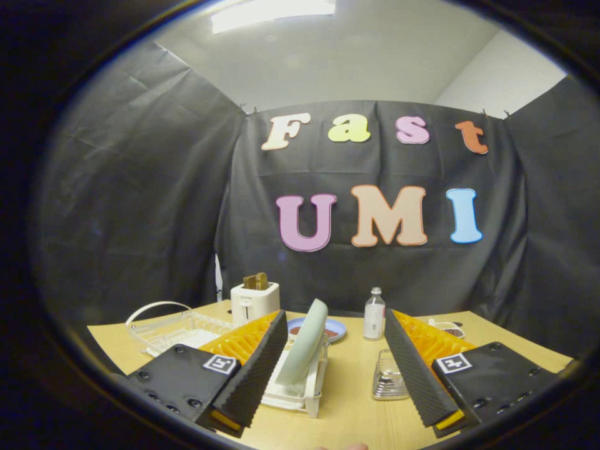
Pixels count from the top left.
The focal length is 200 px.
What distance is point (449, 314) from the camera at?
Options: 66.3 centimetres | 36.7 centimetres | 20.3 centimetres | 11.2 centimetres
66.3 centimetres
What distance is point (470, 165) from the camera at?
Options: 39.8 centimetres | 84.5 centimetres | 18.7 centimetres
84.5 centimetres
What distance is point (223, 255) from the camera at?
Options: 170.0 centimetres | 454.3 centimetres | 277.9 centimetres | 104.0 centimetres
104.0 centimetres
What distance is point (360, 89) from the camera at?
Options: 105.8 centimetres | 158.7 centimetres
158.7 centimetres
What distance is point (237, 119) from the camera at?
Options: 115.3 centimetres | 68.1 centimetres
115.3 centimetres
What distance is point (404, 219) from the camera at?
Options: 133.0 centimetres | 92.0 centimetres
92.0 centimetres
